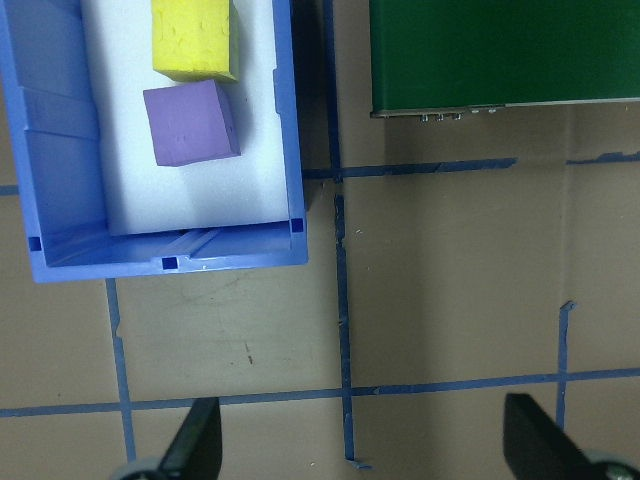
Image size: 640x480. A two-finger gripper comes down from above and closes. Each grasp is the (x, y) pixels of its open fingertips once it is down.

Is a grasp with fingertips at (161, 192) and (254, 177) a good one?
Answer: No

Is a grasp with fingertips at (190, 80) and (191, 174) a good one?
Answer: Yes

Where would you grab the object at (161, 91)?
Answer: [[148, 135], [243, 119]]

